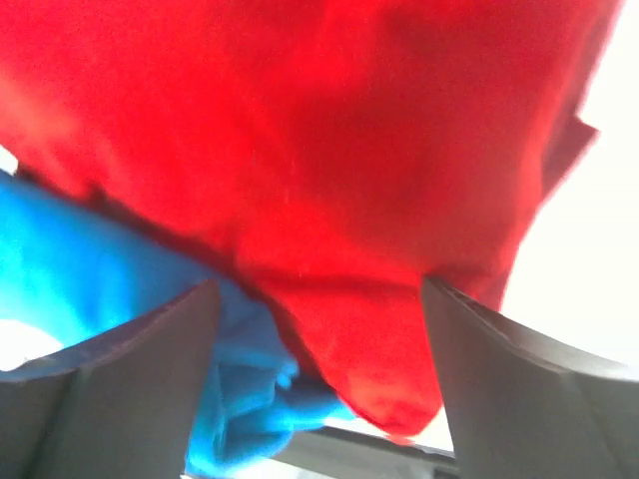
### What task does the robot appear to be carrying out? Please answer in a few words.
Handling or sorting fabric items

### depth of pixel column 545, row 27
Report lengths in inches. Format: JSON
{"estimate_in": 4.0}

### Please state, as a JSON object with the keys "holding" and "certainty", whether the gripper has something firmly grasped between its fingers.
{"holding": null, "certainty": "likely; the fingers are open and nothing is visibly clamped between them"}

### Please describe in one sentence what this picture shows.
The picture is a slightly blurred close view of red and blue fabric on a pale surface, with two dark gripper fingers visible at the lower edge.

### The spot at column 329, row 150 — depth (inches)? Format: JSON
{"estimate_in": 5.1}

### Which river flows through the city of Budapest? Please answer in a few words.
The Danube

